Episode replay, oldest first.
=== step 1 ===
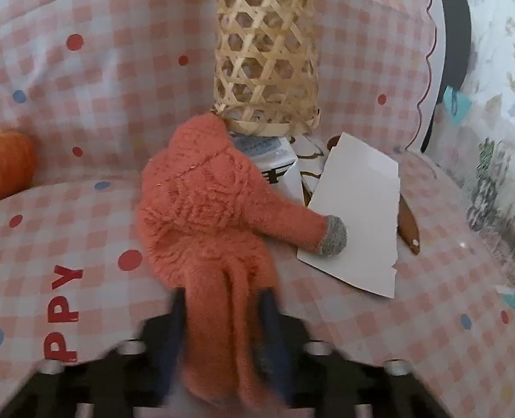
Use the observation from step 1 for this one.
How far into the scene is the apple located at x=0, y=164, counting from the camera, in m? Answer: about 0.16 m
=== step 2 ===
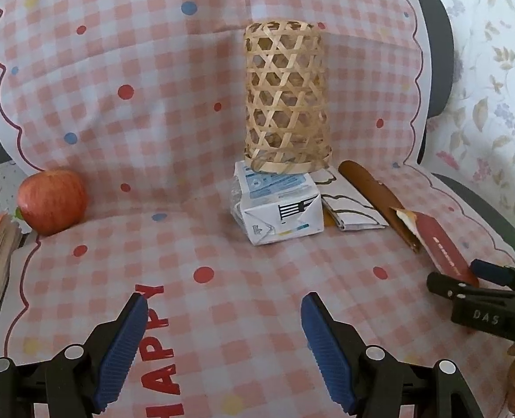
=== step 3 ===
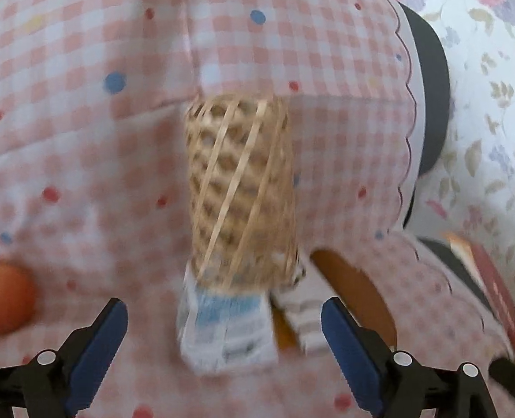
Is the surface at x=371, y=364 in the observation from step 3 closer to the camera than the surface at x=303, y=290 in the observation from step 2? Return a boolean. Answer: true
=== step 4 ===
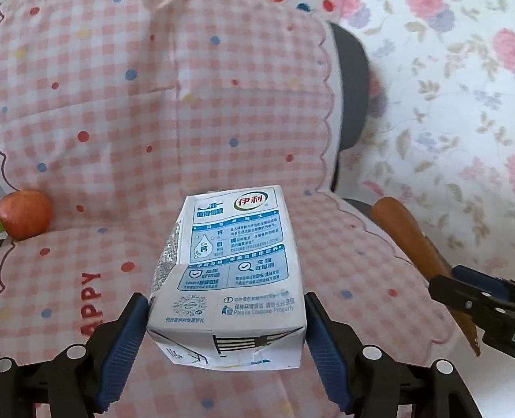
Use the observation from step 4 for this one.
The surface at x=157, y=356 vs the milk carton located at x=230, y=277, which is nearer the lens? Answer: the milk carton located at x=230, y=277
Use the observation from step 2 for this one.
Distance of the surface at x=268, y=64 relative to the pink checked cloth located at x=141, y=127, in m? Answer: about 0.13 m
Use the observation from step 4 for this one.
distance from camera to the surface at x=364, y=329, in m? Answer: about 0.25 m
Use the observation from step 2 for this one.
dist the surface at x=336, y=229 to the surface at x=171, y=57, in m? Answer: about 0.22 m
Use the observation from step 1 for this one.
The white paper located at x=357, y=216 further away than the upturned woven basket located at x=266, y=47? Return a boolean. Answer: true
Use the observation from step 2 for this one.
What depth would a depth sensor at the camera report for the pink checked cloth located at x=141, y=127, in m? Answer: about 0.24 m
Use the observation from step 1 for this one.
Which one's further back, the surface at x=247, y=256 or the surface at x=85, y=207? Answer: the surface at x=85, y=207
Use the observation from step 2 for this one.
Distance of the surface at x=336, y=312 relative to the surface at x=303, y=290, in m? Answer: about 0.03 m
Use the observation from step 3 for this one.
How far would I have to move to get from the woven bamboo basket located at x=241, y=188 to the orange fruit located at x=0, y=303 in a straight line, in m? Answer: about 0.24 m
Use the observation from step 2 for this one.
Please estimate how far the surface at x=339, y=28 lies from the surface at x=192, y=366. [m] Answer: about 0.36 m
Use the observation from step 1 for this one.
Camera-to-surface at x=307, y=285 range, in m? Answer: about 0.15 m
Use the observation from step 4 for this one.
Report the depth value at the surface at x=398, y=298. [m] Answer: about 0.30 m
